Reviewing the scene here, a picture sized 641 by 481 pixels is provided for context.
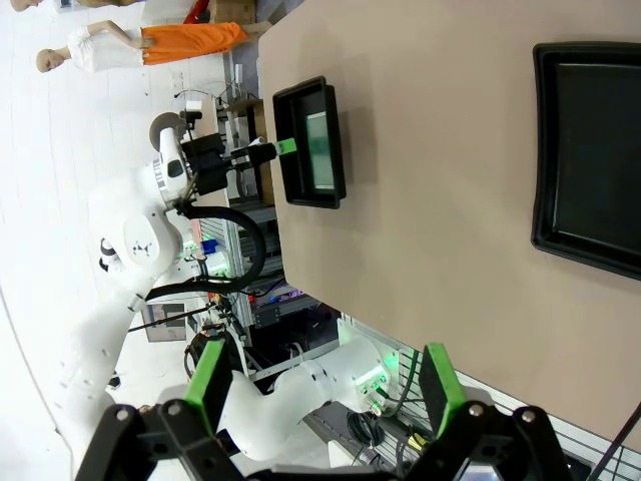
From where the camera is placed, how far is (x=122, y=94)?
2.61 m

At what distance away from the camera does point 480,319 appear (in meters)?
0.41

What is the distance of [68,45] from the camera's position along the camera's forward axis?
61.00 inches

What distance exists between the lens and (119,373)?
267.3 cm

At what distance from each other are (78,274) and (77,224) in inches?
17.03

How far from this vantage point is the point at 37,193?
2.33 m

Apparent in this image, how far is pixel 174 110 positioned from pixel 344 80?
115.11 inches

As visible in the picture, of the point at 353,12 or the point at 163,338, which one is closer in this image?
the point at 353,12

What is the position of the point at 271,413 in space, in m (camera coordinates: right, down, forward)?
(-0.102, 0.339, 0.684)

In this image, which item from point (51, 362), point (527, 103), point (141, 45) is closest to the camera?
point (527, 103)

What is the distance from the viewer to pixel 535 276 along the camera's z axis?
33.1cm

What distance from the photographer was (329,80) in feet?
1.80

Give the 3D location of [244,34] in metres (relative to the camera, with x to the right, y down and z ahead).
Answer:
(-0.513, -1.445, 2.070)

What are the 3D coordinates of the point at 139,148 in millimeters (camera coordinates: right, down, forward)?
(-1604, -890, 2800)

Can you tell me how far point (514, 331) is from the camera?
0.36 m

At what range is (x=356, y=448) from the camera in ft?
3.40

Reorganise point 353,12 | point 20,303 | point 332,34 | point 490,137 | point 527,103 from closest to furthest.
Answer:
1. point 527,103
2. point 490,137
3. point 353,12
4. point 332,34
5. point 20,303

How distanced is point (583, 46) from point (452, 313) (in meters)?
0.35

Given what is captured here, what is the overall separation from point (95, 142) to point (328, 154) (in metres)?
2.91

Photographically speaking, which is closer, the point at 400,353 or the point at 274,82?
the point at 274,82

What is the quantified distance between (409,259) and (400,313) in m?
0.09

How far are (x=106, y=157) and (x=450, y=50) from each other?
3101 mm

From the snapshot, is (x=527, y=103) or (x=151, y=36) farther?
(x=151, y=36)
